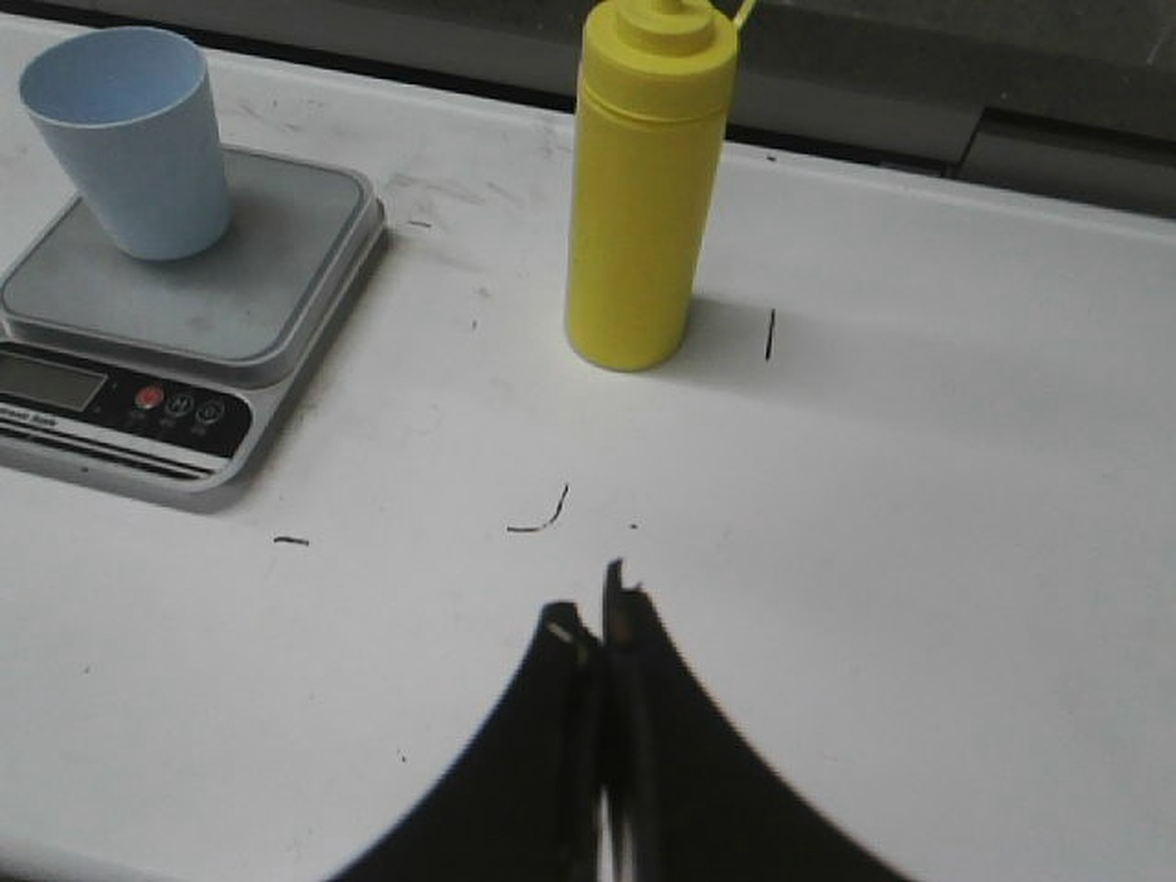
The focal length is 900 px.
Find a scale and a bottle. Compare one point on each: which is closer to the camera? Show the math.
Scale: at (153, 377), depth ≈ 41.2 cm
Bottle: at (655, 90), depth ≈ 33.8 cm
Compare the depths: 33.8 < 41.2
Closer: bottle
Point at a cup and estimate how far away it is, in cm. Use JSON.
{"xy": [116, 100], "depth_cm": 41.4}
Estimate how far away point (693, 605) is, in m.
0.382
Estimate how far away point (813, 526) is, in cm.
41.1
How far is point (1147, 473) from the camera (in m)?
0.443
